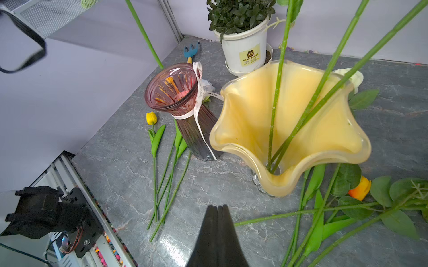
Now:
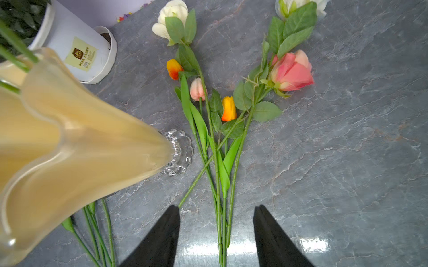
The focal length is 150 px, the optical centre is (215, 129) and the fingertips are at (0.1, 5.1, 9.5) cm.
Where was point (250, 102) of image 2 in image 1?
[389, 201]
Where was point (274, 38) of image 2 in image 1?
out of view
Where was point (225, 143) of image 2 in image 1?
[334, 211]
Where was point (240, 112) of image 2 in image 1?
[371, 200]
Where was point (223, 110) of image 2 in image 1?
[357, 186]
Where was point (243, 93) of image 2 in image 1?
[386, 188]
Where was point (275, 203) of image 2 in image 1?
out of view
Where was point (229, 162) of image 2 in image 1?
[328, 231]
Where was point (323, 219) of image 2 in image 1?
out of view
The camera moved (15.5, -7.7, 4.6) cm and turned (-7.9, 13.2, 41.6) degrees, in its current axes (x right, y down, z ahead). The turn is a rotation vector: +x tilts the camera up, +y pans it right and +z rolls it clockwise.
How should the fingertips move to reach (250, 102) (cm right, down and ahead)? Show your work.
In image 1: (389, 201)
Lens distortion: small
Corrected for the turn = (389, 201) rotated by (7.9, -13.2, -41.6) degrees = (322, 73)
Disparity in x = 322 − 250 = 72 px
Pixels from centre = 322 − 215 = 107 px
Depth = (focal length × move right − pixels from centre × move ahead) / disparity = (150 × 15.5 − 107 × 4.6) / 72 = (2325 − 492.2) / 72 = 1832.8 / 72 = 25.5 cm
Right of the camera ≈ 5.9 cm
Down from the camera ≈ -4.3 cm
From the fingertips = (right, down, depth) − fingertips = (5.9, -4.3, 25.5) − (0.1, 5.1, 9.5) = (5.8, -9.4, 16.0) cm
Would the fingertips close on that exact spot? no
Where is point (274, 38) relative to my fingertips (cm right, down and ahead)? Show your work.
In image 1: out of view, so can't triangulate
Depth by eye ≈ 23.9 cm
Right of the camera ≈ 9.4 cm
Down from the camera ≈ -13.5 cm
From the fingertips = (right, down, depth) − fingertips = (9.4, -13.5, 23.9) − (0.1, 5.1, 9.5) = (9.3, -18.6, 14.4) cm
Would the fingertips close on that exact spot? no
